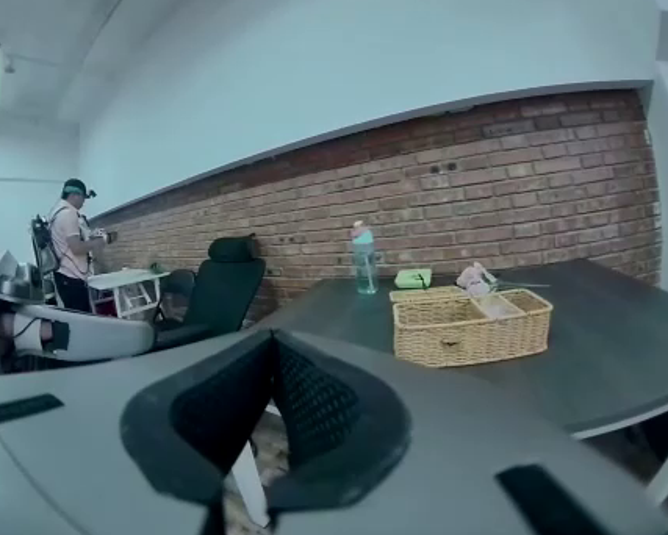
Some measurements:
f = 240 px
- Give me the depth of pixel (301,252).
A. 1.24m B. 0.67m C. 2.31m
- A
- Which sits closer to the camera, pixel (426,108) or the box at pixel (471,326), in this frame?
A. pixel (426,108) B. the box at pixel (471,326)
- B
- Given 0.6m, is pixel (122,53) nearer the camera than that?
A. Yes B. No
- B
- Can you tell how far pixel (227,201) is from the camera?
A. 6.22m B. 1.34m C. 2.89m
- B
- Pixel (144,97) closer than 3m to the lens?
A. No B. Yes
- B
